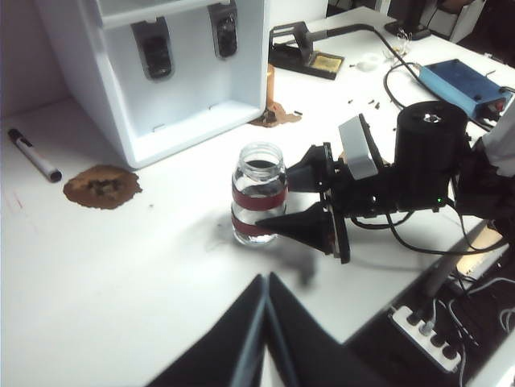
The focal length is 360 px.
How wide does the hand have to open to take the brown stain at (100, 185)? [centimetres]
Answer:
10.8 centimetres
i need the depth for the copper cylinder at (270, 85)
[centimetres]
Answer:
64.9 centimetres
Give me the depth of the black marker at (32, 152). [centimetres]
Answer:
55.1 centimetres
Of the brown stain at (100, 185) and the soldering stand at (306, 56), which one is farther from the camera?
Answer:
the soldering stand
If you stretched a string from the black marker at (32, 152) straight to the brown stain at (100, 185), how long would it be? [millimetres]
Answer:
127 millimetres
